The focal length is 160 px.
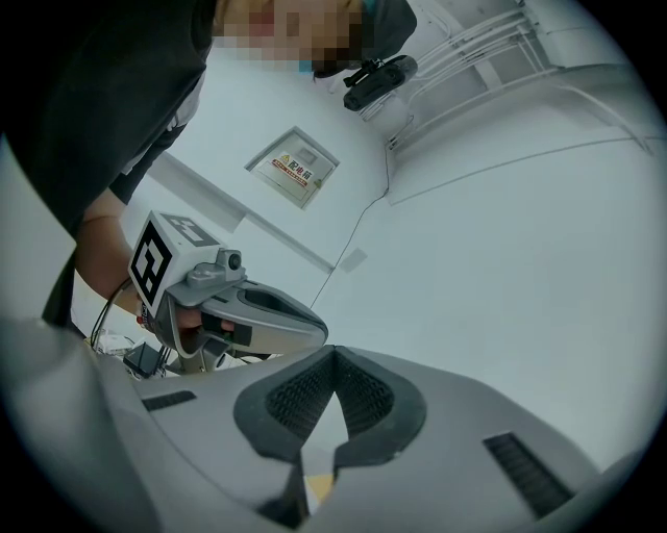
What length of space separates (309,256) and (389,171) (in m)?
1.248

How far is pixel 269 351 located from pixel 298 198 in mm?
1067

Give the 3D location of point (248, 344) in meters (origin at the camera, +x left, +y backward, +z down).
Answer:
(0.071, -0.112, 0.064)

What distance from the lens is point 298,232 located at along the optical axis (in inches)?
38.24

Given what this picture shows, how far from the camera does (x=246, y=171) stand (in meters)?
0.813

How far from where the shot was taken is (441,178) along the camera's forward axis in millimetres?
837

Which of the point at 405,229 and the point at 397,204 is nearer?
the point at 405,229

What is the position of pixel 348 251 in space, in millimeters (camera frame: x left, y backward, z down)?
(-95, -1074, -105)

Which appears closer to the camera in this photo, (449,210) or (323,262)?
(449,210)

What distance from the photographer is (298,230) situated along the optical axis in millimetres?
972

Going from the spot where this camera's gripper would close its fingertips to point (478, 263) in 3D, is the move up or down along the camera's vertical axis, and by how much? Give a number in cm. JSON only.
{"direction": "up", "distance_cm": 6.3}

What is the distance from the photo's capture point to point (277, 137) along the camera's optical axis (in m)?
0.911

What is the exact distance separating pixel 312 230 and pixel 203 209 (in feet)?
2.341

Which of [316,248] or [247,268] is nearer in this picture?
[247,268]

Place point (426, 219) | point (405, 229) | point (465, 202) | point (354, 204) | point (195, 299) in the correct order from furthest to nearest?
point (354, 204) → point (405, 229) → point (426, 219) → point (465, 202) → point (195, 299)

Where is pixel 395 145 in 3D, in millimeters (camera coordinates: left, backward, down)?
(-678, -1438, -1361)

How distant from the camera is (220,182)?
2.409ft

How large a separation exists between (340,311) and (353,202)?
83.5 centimetres

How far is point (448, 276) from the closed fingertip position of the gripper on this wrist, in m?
0.620

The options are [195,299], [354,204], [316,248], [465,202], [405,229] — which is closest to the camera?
[195,299]

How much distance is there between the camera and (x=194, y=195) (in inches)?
29.22

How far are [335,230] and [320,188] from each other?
0.329 meters

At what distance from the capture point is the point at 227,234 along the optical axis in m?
0.851

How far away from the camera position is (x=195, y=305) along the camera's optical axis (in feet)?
0.327

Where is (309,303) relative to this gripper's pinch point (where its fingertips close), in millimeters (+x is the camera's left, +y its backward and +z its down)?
(165, -921, 193)

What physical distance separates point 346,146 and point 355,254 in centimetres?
100.7

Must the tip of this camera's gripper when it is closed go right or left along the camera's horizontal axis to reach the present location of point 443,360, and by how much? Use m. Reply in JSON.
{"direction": "right", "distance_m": 0.344}
